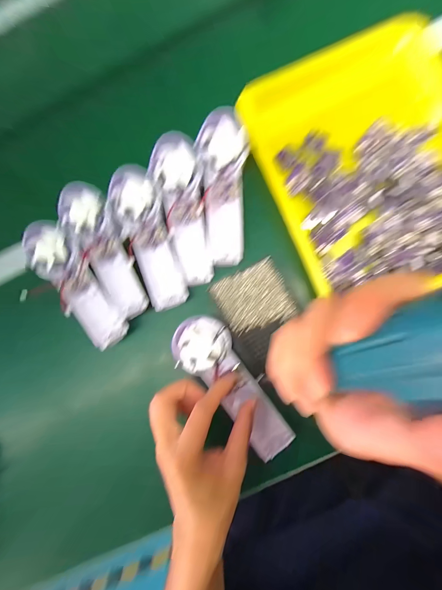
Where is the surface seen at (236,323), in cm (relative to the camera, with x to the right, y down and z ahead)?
(2.0, 3.5, 29.8)

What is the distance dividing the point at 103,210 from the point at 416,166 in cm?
39.4

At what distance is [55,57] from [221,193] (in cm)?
47.5

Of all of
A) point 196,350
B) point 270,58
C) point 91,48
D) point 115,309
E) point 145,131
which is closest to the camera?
point 196,350

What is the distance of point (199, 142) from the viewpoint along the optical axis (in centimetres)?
29.7

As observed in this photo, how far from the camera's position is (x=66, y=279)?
0.320 metres

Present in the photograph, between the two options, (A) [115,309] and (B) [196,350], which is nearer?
(B) [196,350]

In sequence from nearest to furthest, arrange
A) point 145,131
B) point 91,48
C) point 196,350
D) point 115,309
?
point 196,350
point 115,309
point 91,48
point 145,131

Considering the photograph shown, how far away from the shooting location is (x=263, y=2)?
0.740 m

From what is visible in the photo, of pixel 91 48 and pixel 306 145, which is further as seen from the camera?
pixel 91 48

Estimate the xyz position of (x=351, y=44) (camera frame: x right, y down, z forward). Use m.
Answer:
(0.170, -0.326, 0.310)

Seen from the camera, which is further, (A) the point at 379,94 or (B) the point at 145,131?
(B) the point at 145,131

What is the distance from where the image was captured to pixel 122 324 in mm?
299

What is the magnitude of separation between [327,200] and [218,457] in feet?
1.027

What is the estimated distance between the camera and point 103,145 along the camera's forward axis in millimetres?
557

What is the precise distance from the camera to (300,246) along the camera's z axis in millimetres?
295

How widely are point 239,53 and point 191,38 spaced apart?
181mm

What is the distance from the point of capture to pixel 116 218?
314 millimetres

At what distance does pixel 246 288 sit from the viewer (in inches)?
11.68

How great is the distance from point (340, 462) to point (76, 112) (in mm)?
779

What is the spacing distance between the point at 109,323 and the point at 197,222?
17.0 cm

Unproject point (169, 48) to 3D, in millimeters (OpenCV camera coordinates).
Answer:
(-147, -700, 674)

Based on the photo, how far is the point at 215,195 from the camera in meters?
0.310
